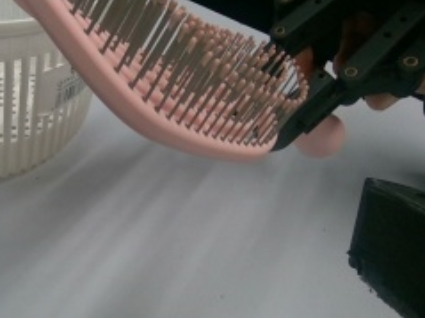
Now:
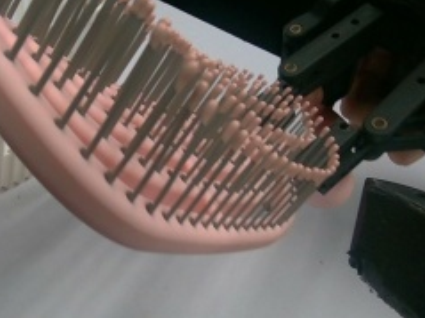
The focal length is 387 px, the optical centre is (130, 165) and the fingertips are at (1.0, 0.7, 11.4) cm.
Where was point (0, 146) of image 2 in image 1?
[22, 129]
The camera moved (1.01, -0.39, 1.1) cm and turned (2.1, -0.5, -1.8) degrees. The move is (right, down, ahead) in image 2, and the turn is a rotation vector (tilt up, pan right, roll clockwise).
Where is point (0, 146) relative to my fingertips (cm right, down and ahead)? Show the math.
Match in image 1: (22, 129)
Lens distortion: small
Corrected for the turn = (22, 129) rotated by (-2.1, 0.5, 1.8) degrees = (27, 140)
Shift in x = 27 - 0 = 27 px
Pixels from centre = 27 - 130 = -103 px
Depth = (focal length * move right - pixels from centre * move ahead) / shift = (387 * 1.01 - (-103) * 1.1) / 27 = (390.87 - (-113.3)) / 27 = 504.17 / 27 = 18.7 cm
Right of the camera = (x - centre x) * depth / focal length = (0 - 130) * 18.7 / 387 = -6.3 cm
Down from the camera = (y - centre y) * depth / focal length = (146 - 165) * 18.7 / 387 = -0.9 cm
From the fingertips = (right, down, depth) - fingertips = (-6.3, -0.9, 18.7) - (1.0, 0.7, 11.4) = (-7.3, -1.6, 7.3) cm
Between the fingers? no
